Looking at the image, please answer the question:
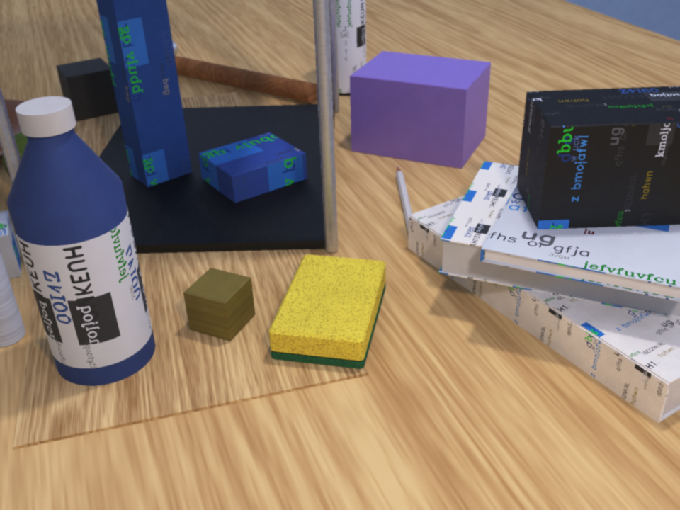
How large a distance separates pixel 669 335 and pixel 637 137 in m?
0.126

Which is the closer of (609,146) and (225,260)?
(609,146)

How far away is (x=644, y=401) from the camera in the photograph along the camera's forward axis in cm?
45.0

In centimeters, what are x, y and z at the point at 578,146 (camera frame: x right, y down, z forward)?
(15.2, -6.9, 47.4)

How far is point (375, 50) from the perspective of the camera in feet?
3.615

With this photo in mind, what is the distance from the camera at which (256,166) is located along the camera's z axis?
2.234 feet

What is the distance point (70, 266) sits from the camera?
43.9 centimetres

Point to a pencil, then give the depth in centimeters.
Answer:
[404, 195], 69.1 centimeters

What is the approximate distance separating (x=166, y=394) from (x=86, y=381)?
55 millimetres

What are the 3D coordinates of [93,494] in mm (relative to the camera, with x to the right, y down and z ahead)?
(-137, 133, 414)

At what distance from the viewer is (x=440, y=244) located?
583 millimetres

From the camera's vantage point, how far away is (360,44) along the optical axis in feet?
2.993

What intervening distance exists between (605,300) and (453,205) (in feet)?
0.545

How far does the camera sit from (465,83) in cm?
72.0

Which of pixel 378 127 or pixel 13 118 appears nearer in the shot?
pixel 378 127

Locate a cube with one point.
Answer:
[88, 88]

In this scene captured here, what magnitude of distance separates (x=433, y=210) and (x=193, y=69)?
1.698 ft

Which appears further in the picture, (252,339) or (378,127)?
(378,127)

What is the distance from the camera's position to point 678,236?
0.493 m
